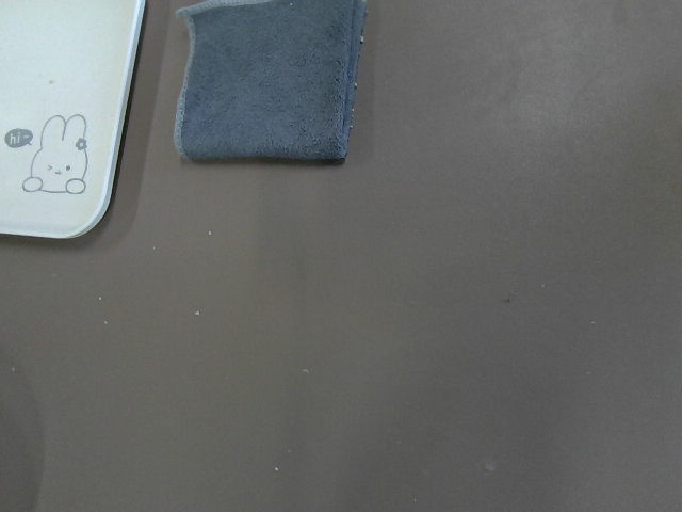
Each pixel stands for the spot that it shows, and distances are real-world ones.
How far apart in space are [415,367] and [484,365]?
4.0 centimetres

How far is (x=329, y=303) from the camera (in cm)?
31.2

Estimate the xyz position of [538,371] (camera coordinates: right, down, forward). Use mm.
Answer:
(110, 66, 276)

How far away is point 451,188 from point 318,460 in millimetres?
185

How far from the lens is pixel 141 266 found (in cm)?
35.2

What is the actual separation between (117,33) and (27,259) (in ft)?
0.63

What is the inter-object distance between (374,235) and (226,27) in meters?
0.19

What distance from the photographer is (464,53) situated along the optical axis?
31.6 centimetres

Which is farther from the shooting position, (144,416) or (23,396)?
(23,396)

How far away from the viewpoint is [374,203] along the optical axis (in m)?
0.32

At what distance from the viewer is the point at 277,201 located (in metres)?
0.33

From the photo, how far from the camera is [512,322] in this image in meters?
0.28

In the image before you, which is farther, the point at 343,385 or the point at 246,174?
the point at 246,174

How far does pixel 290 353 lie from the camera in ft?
1.03

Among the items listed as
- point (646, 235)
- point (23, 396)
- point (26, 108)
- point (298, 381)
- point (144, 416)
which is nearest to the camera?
point (646, 235)

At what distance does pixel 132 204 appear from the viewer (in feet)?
1.19

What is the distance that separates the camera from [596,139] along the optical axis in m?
0.29

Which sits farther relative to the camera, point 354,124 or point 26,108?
point 26,108

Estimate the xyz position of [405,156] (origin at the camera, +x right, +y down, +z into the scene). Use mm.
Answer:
(40, -63, 315)

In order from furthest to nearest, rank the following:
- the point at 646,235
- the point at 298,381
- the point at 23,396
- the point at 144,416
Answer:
the point at 23,396 → the point at 144,416 → the point at 298,381 → the point at 646,235

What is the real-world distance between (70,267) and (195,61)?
0.583 ft

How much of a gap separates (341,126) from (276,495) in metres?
0.23

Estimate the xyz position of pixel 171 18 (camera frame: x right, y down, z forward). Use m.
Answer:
(-0.133, -0.183, 0.382)
